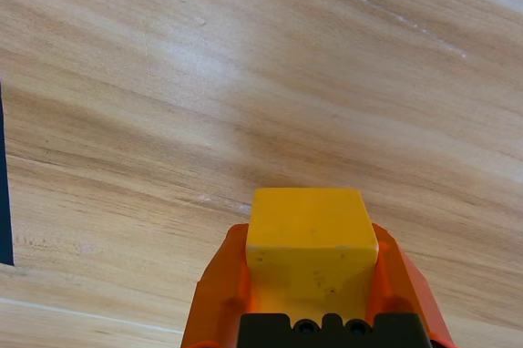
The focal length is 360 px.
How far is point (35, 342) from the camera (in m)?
0.221
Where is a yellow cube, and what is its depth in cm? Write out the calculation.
Pixel: (312, 247)
Opposite edges: (246, 255), (376, 255)
Apparent size = 376 - 246 = 130 px
Physical size ≈ 4.1 cm
Distance from the camera = focal length × physical size / apparent size = 360 × 4.1 / 130 = 11.4 cm
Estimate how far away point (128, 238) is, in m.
0.180
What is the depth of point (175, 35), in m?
0.130
